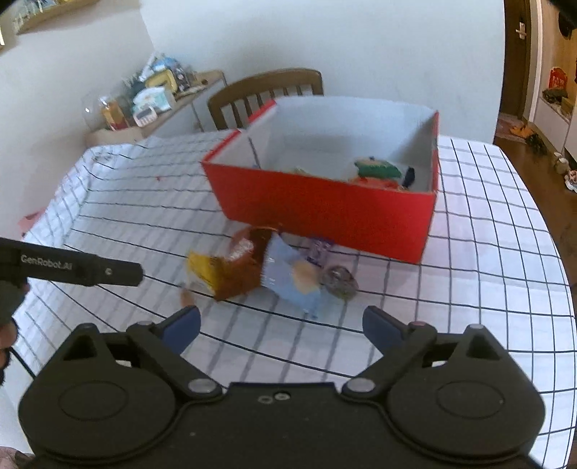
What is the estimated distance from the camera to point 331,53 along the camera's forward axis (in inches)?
35.20

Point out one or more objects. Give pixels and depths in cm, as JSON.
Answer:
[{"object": "round dark sweet", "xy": [339, 279], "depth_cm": 26.4}, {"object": "pale blue packet", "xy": [296, 277], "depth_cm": 24.7}]

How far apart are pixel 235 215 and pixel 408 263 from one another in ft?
0.798

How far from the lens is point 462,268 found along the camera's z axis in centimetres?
26.7

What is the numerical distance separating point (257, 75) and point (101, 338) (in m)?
1.054

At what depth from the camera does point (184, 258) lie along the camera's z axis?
36.8 centimetres

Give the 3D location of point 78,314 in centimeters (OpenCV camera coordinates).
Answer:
(-34.0, 11.4, 33.9)

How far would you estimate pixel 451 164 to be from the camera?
387mm

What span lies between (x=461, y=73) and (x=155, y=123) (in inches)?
47.69

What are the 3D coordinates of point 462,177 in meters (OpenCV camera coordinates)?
(0.296, -0.113, 0.361)

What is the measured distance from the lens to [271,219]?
348 millimetres

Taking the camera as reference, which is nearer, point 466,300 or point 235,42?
point 466,300

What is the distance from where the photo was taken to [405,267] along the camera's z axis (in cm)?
28.6

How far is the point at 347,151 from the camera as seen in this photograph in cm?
44.3

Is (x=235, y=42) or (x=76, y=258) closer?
(x=76, y=258)

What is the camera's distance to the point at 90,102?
27.71 inches

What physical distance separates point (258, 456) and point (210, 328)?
271 mm

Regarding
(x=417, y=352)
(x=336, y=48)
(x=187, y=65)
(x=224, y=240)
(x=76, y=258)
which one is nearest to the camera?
(x=417, y=352)
